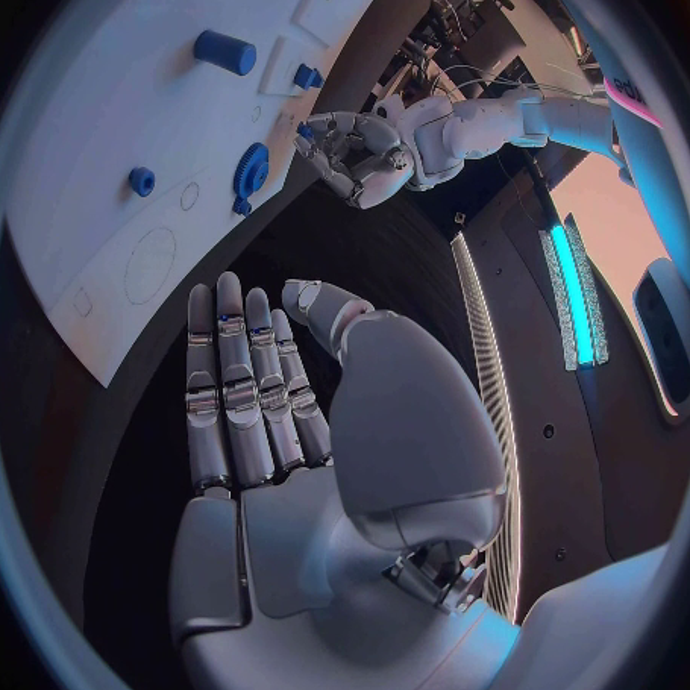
Tell me how far into the scene the surface at 208,217 sits, measured from the camera. Round it. Write numbers in words. nineteen centimetres
How much farther off is the surface at 499,311 than the surface at 240,155? Round it. Write numbers in words. one hundred sixty centimetres
Not the pixel distance, the real one: how far is the surface at 496,278 from the surface at 208,217? Round it. Write numbers in words. two hundred sixty-one centimetres
Which is farther out, the surface at 249,194 or the surface at 496,278? the surface at 496,278
